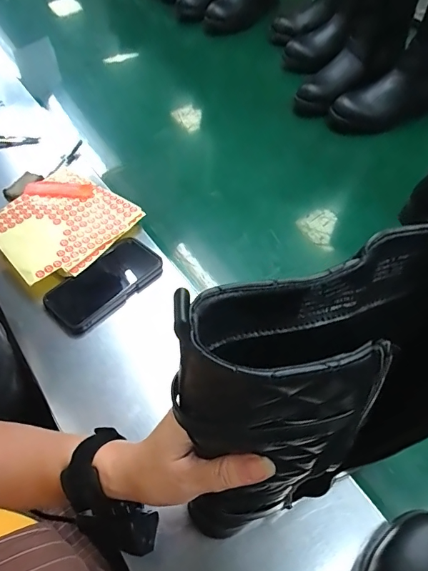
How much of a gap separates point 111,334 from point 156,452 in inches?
11.68

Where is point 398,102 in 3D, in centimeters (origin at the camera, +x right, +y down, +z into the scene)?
(32.7, -32.3, 84.7)

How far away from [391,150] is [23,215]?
733 millimetres

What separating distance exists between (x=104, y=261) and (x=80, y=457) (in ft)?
1.099

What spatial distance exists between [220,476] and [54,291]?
1.322 ft

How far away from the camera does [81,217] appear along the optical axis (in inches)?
24.13

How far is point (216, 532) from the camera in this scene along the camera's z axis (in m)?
0.379

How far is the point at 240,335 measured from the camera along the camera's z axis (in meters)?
0.190

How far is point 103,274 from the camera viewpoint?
22.30 inches

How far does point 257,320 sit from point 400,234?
2.90 inches

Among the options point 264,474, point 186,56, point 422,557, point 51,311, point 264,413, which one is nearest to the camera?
point 264,413

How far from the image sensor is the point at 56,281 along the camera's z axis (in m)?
0.559

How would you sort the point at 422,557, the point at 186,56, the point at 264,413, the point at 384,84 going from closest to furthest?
the point at 264,413 → the point at 422,557 → the point at 384,84 → the point at 186,56

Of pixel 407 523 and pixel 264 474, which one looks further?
pixel 407 523

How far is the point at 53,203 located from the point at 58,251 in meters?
0.105

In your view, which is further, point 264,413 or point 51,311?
point 51,311

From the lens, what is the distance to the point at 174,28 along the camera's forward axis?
1247 millimetres

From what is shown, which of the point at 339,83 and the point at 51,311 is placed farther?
the point at 339,83

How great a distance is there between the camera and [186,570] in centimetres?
51.4

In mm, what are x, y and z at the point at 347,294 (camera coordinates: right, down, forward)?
(61, 6, 201)

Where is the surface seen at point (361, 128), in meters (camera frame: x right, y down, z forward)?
(0.278, -0.293, 0.882)

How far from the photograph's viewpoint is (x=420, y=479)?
1.595ft

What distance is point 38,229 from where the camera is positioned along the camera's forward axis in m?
0.596
